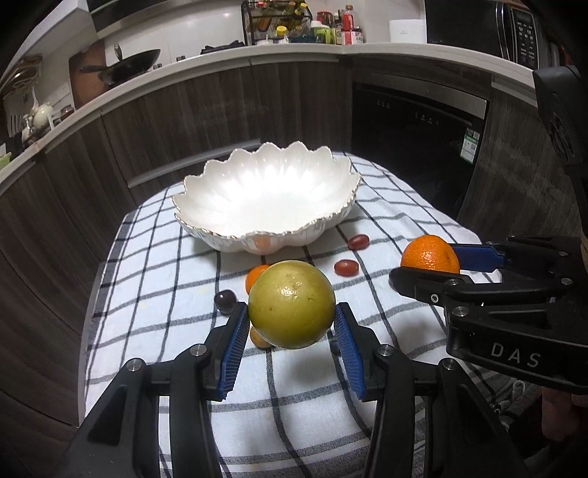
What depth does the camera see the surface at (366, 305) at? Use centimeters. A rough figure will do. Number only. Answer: 23
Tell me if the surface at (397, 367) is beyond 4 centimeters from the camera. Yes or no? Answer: Yes
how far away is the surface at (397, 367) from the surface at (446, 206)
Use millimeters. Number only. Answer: 658
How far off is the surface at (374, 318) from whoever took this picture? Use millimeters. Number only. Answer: 217
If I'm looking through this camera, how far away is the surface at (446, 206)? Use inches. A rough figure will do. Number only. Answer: 21
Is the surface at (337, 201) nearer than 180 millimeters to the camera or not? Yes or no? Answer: No
